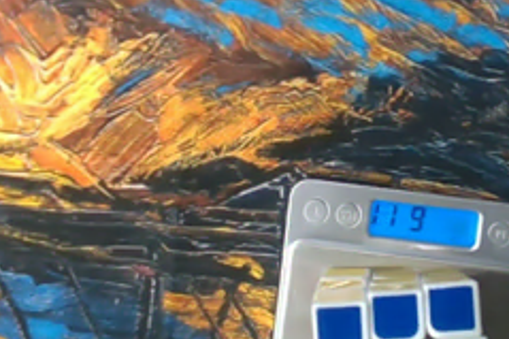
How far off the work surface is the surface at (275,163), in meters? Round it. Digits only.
0.00
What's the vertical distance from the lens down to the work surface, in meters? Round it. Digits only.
0.38
